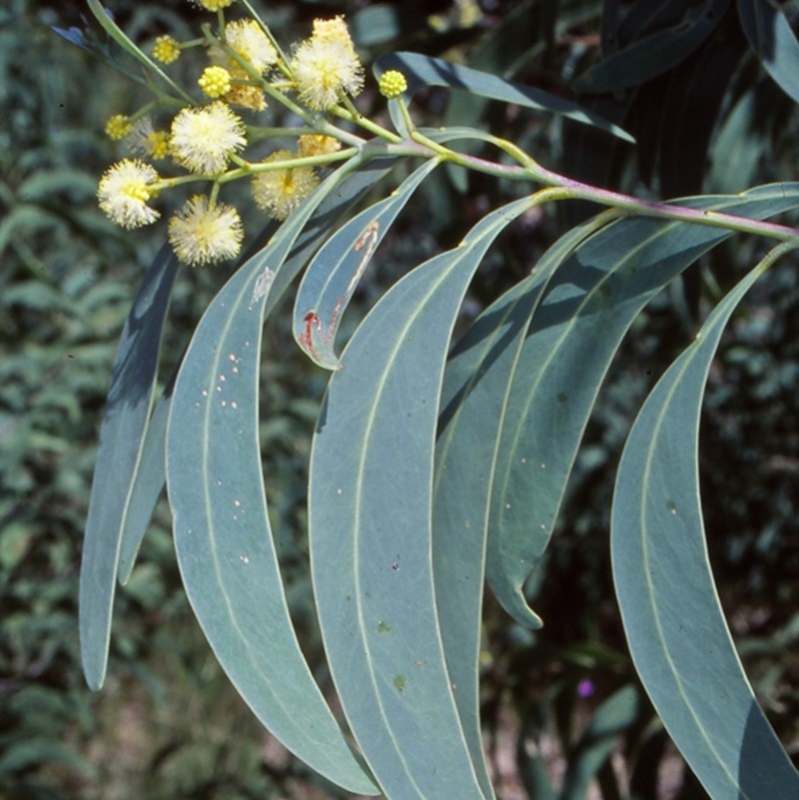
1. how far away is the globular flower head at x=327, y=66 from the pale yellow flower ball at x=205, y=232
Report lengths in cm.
3.3 cm
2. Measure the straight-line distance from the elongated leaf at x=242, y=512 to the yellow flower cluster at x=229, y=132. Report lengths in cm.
5.9 cm
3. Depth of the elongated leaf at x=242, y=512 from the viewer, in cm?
27.5 cm
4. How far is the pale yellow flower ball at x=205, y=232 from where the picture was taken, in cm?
28.5 cm
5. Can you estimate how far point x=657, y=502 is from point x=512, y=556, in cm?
2.7 cm
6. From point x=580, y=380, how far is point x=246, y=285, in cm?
6.3 cm
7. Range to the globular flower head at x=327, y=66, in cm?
27.6 cm
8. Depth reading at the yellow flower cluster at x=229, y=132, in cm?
27.5 cm
